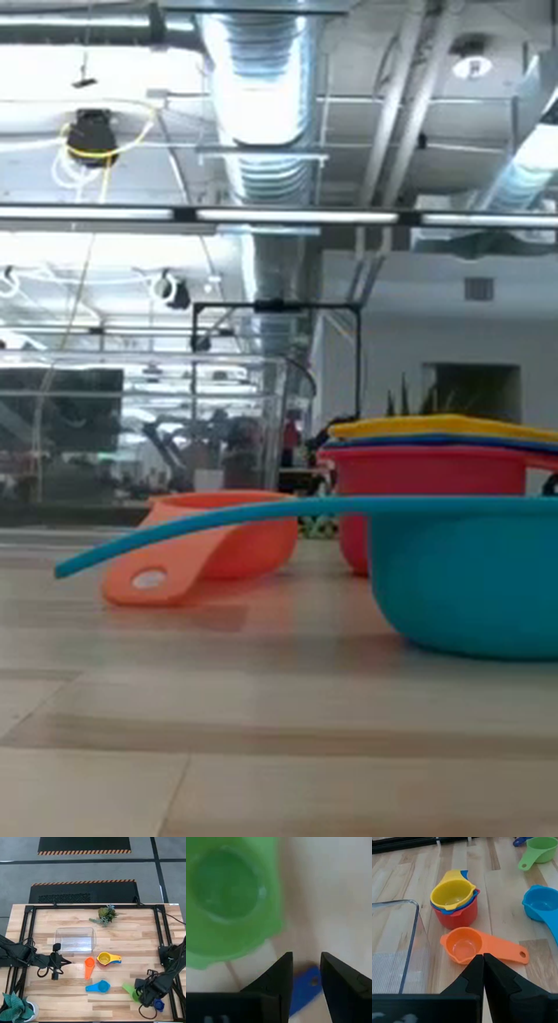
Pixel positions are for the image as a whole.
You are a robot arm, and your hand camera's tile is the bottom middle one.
the green cup at (207, 894) left/right from fingers	Left 6.8 cm.
Cam view up-or-down from the gripper axis for the green cup at (207, 894)	Up.
fingertips to the green cup at (207, 894) along approach axis	1.9 cm.
